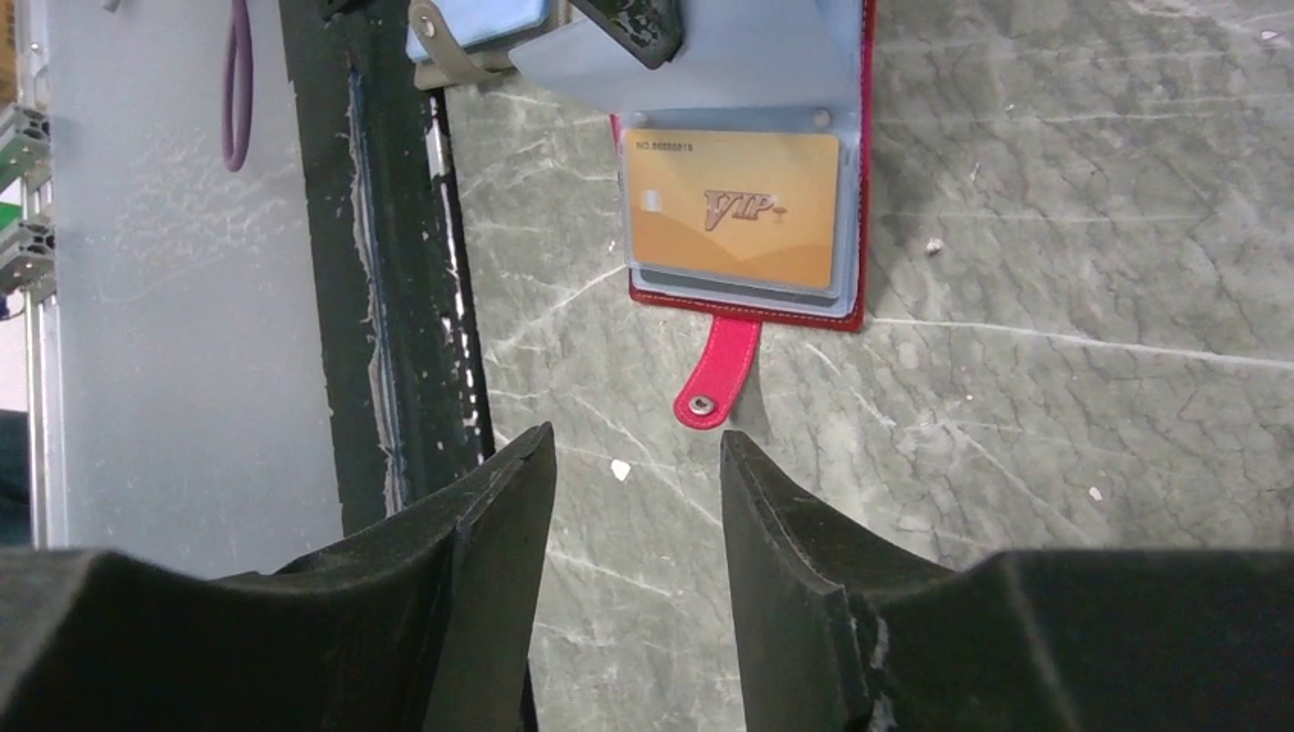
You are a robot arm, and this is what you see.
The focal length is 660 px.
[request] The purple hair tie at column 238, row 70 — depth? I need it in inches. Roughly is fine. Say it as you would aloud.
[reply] eighteen inches
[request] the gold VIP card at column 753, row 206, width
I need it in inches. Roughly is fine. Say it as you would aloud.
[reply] two inches
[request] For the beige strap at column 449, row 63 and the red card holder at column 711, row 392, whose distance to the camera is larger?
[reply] the beige strap
